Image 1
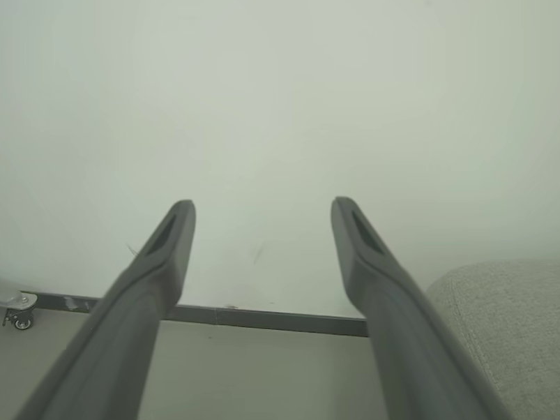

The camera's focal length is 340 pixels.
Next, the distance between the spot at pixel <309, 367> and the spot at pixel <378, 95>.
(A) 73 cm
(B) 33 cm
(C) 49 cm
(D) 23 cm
(C) 49 cm
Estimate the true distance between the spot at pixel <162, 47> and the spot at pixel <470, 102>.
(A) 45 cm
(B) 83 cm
(A) 45 cm
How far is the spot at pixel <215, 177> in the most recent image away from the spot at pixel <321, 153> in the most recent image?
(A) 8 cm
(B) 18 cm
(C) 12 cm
(B) 18 cm
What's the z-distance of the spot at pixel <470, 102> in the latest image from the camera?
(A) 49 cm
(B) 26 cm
(A) 49 cm
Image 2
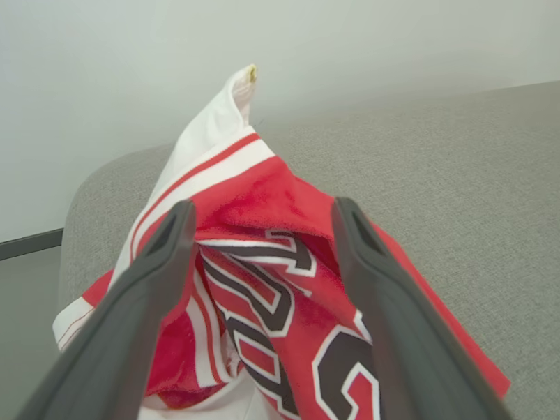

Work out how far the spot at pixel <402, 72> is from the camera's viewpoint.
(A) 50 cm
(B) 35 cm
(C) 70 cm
(C) 70 cm
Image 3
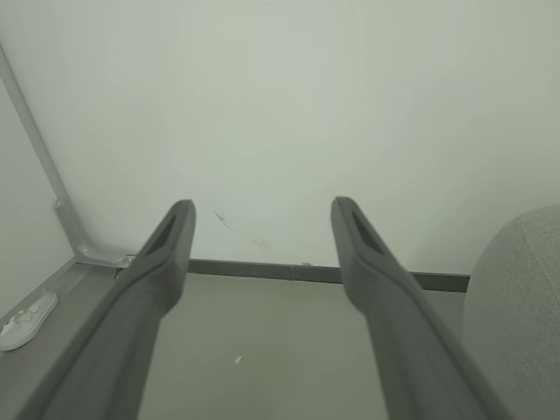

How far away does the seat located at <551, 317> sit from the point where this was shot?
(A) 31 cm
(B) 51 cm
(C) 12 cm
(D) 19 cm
(A) 31 cm
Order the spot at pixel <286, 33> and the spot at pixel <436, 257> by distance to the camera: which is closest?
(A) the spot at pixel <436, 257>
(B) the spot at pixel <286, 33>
(B) the spot at pixel <286, 33>
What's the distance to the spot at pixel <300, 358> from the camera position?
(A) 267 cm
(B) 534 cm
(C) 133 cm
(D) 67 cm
(D) 67 cm
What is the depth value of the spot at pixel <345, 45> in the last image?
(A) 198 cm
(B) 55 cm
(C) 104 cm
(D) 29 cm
(B) 55 cm
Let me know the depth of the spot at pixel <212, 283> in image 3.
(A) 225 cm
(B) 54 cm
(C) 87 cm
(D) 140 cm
(C) 87 cm
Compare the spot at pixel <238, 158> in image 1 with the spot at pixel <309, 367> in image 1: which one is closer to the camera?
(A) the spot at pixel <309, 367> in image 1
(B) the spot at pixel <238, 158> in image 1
(B) the spot at pixel <238, 158> in image 1
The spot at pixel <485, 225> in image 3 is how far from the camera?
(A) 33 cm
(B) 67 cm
(B) 67 cm
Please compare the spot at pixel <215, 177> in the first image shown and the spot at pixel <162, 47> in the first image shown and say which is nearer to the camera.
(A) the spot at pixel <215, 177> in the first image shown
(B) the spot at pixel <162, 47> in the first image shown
(B) the spot at pixel <162, 47> in the first image shown
